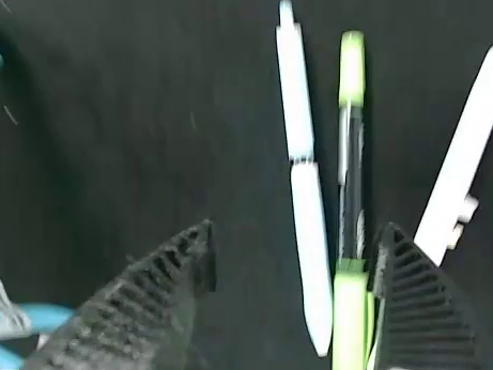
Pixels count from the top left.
(1) How wide is the white-and-blue pen near (299, 183), so I know how far to open the claw? Tell me briefly.
Solution: 0.012 m or so.
(2) Between the green pen near (350, 204) and the white pen near (462, 145), how far is it? Tell me briefly.
Solution: roughly 0.049 m
(3) Longest side of the white-and-blue pen near (299, 183) — how long? Tell me briefly.
Solution: Probably 0.148 m.
